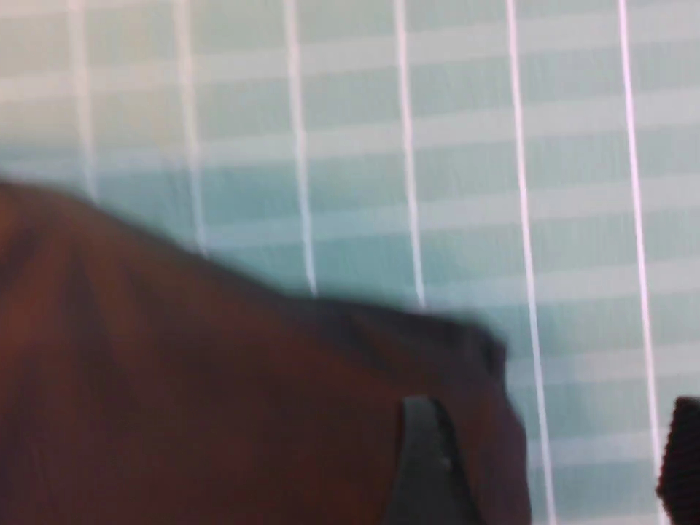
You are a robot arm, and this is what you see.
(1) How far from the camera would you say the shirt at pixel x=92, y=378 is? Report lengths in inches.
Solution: 10.6 in
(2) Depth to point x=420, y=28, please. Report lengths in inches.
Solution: 11.1 in
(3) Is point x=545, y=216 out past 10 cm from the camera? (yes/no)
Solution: Yes
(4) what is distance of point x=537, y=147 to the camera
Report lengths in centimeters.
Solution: 28.1 cm
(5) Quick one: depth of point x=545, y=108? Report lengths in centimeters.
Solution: 28.1 cm
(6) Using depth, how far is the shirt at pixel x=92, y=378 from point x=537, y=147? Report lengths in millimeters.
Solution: 208 mm
